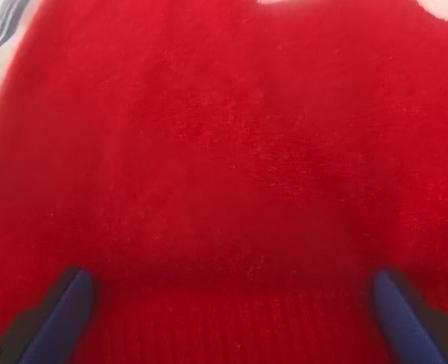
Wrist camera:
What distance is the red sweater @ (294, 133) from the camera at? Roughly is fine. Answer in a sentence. The camera sees the red sweater @ (294, 133) at a depth of 12 cm.
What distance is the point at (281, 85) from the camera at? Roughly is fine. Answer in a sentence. The camera sees the point at (281, 85) at a depth of 13 cm.
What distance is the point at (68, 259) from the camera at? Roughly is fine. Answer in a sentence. The camera sees the point at (68, 259) at a depth of 10 cm.
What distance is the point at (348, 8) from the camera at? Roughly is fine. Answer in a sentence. The camera sees the point at (348, 8) at a depth of 14 cm.
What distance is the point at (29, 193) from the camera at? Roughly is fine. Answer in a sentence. The camera sees the point at (29, 193) at a depth of 11 cm.
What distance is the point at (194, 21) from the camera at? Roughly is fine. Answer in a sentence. The camera sees the point at (194, 21) at a depth of 15 cm.
